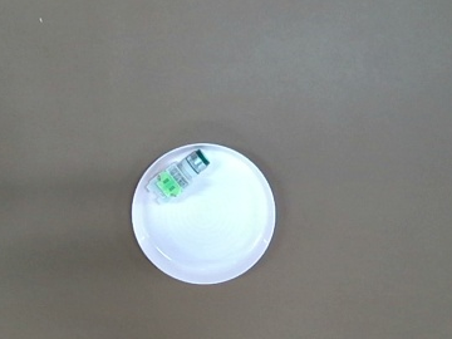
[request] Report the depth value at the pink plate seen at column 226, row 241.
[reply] about 0.642 m
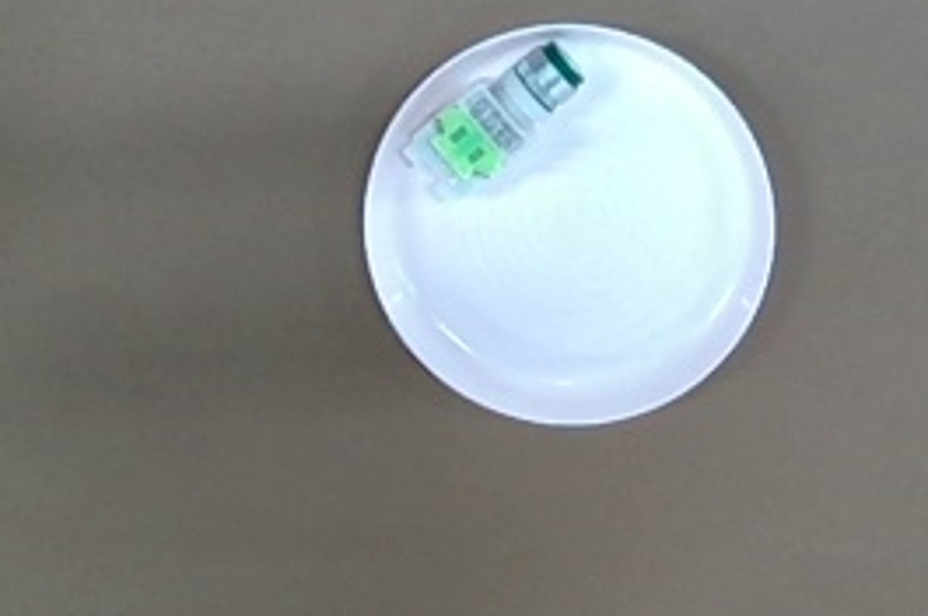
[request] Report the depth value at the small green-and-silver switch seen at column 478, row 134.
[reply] about 0.590 m
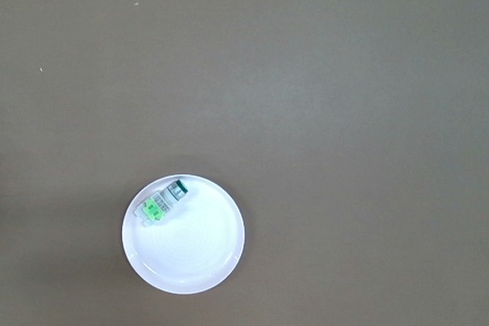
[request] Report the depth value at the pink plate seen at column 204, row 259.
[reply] about 0.629 m
